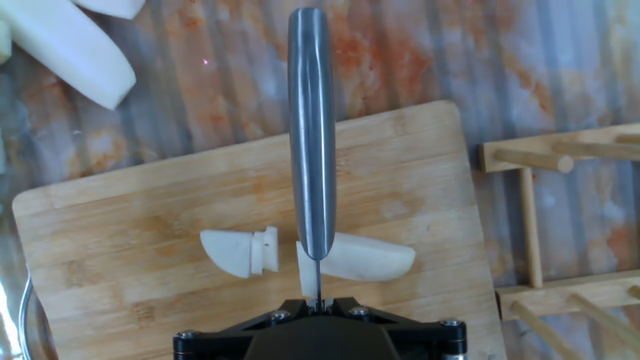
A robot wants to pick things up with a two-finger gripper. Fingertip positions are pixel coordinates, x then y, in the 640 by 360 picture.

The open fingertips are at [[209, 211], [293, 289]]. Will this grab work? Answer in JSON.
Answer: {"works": false, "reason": "slips"}

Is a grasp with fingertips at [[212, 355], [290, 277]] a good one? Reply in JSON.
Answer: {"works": false, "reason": "misses"}

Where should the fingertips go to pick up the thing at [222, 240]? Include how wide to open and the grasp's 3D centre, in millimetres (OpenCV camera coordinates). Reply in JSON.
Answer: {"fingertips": [[219, 276], [275, 218]], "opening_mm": 60, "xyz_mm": [-56, 44, 331]}

